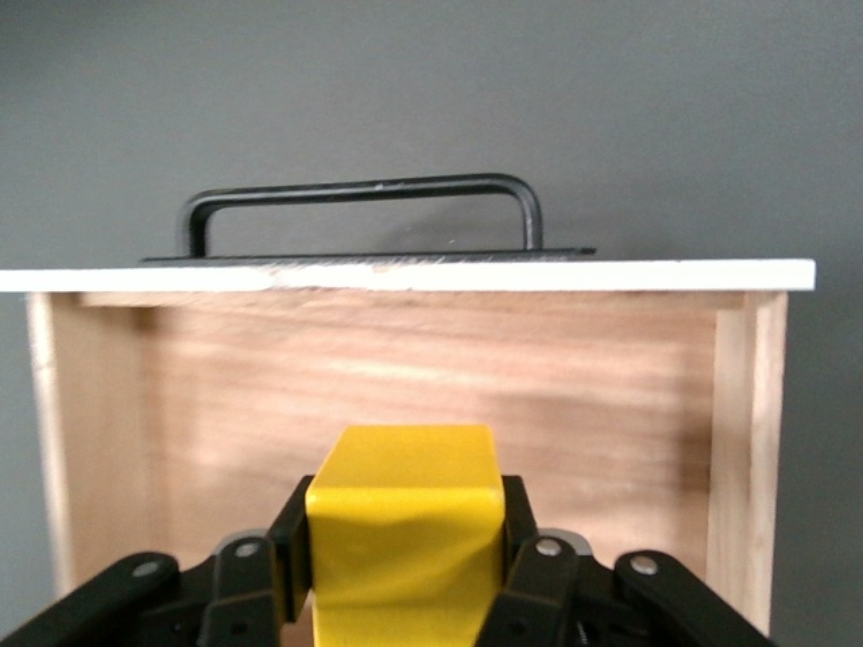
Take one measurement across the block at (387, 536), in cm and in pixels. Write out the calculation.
Actual span ≈ 4.6 cm
Endpoints: (310, 536), (502, 536)
Apparent span = 502 - 310 = 192 px
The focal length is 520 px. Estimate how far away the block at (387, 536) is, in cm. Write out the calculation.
Distance from the camera = focal length × actual span / apparent span = 520 × 4.6 / 192 = 12.5 cm
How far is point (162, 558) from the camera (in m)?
0.111
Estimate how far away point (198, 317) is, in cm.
27.4
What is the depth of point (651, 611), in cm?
9.6
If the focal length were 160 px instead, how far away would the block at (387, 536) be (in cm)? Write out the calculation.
Distance from the camera = focal length × actual span / apparent span = 160 × 4.6 / 192 = 3.8 cm
